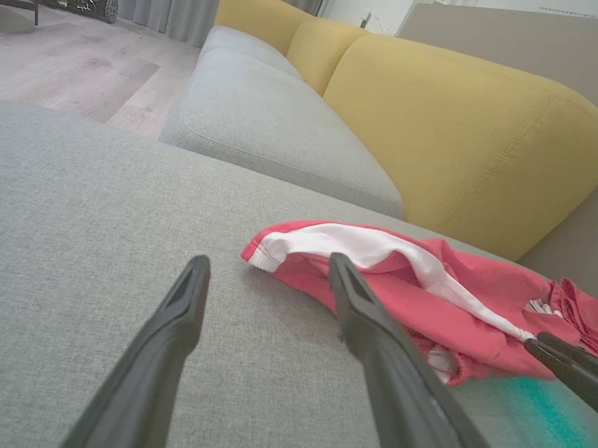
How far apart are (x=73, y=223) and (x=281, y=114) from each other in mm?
610

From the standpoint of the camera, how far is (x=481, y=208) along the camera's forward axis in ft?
2.24

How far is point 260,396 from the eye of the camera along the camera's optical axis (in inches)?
6.63

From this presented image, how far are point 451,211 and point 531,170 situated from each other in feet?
0.53

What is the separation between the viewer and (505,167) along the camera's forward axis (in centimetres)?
63.7

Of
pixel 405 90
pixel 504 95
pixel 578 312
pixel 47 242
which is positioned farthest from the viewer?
pixel 405 90

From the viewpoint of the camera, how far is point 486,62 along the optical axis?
0.80 meters

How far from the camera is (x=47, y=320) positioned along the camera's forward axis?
14.7cm

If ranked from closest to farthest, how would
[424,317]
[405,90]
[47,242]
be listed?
1. [47,242]
2. [424,317]
3. [405,90]

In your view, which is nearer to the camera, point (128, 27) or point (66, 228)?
point (66, 228)

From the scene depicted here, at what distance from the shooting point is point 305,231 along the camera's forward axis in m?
0.22

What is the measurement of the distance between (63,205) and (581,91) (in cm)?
113.3

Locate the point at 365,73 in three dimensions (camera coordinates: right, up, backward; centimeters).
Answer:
(25.4, 57.9, -121.2)

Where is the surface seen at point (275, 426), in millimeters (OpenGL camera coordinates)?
(-13, -112, -160)

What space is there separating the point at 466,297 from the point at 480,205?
49.6 cm

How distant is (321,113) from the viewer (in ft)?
3.14

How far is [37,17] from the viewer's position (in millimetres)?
1676

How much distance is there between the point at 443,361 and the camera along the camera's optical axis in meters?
0.23

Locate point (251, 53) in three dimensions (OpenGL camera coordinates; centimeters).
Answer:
(-25.4, 92.0, -164.1)

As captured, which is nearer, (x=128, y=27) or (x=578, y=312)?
(x=578, y=312)

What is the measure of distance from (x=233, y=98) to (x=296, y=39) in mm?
2026

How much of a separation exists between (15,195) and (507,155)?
2.491 ft

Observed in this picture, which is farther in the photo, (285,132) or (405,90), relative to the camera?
(405,90)
